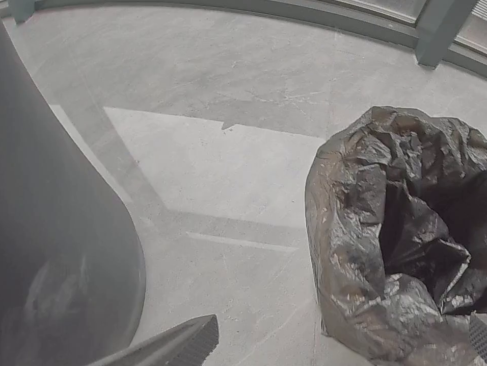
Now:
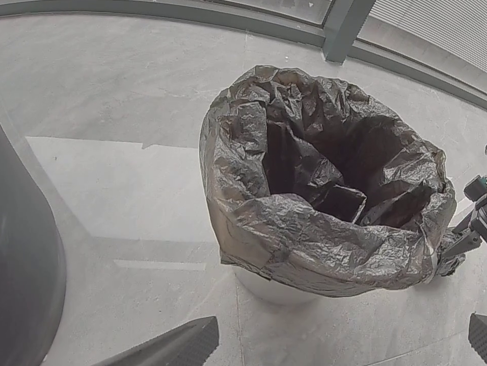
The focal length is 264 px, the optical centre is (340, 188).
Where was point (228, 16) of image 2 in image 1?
[317, 12]
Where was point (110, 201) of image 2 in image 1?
[195, 213]
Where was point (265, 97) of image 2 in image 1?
[385, 157]
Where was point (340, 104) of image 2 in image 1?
[460, 155]
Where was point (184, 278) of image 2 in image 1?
[265, 301]
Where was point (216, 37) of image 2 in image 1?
[304, 35]
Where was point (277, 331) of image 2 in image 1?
[350, 363]
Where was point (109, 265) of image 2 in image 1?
[191, 279]
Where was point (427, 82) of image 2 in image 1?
out of view
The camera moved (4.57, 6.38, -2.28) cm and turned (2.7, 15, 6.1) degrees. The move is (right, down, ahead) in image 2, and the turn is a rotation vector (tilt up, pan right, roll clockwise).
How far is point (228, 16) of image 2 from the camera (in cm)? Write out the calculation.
Same point in image 1: (317, 12)
Lens distortion: too large to triangulate
Depth ≈ 69.8 cm
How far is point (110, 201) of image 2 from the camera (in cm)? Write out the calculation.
Same point in image 1: (195, 213)
Lens distortion: too large to triangulate
Depth ≈ 33.0 cm
